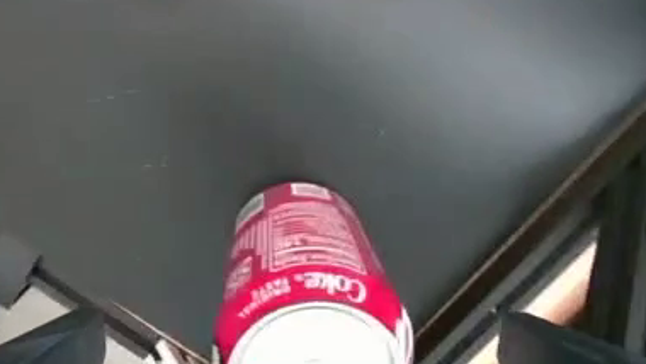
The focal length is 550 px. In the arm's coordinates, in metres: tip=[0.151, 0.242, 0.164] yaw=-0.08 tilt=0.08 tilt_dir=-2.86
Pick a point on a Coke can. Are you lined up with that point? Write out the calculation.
Coke can: at (311, 322)
Going straight down, the gripper lands at: (299, 137)
Error right in the image ≈ 0.004 m
Error up in the image ≈ -0.028 m
Image right, in the arm's axes = (cos(yaw), sin(yaw)) = (cos(-0.08), sin(-0.08)) = (0.997, -0.080)
Image up, in the arm's axes = (-sin(yaw), cos(yaw)) = (0.080, 0.997)
Move = error right × image right + error up × image up = 0.004 × (0.997, -0.080) + (-0.028) × (0.080, 0.997) = (0.002, -0.028) m
Target = tip + move = (0.151, 0.242) + (0.002, -0.028) = (0.153, 0.214) m
Distance to move = √(0.002² + (-0.028)²) = 0.028 m
Lined up (within 0.02 m)? 0.028 ≥ 0.02, so no
